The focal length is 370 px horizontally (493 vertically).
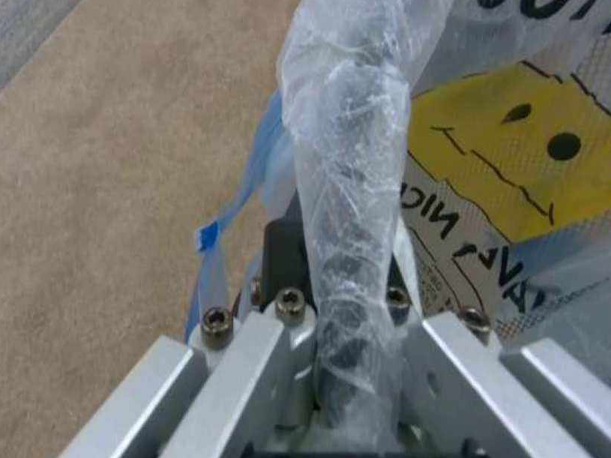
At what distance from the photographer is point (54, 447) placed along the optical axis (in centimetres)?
37.6

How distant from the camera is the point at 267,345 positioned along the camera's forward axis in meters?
0.083

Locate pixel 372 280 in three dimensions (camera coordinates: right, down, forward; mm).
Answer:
(18, 10, 98)

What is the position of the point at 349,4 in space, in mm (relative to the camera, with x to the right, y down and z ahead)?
(13, -49, 105)

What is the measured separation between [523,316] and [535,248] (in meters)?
0.036

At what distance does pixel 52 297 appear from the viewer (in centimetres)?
45.0

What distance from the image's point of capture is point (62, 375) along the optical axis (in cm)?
40.9

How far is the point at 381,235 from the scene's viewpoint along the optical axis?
0.100 meters

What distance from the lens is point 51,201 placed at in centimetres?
51.5

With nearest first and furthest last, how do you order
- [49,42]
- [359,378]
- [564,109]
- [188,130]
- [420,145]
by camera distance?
1. [359,378]
2. [564,109]
3. [420,145]
4. [188,130]
5. [49,42]

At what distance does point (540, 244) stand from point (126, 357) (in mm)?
419

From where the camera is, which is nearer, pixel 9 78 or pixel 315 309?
pixel 315 309

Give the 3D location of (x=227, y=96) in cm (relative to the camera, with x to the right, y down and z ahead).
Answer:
(-14.1, -18.1, 65.5)

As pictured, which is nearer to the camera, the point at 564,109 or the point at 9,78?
the point at 564,109

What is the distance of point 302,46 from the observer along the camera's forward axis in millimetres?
112

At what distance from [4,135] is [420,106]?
2.207ft

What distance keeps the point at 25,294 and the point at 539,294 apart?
545mm

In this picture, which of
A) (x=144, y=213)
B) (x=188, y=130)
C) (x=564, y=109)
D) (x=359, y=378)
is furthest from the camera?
(x=188, y=130)

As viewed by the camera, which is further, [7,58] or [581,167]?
[7,58]

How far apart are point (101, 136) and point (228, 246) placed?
27.9cm

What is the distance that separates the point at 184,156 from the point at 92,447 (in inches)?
21.70

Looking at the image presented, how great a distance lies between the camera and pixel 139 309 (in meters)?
0.455

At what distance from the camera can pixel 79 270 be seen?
470mm
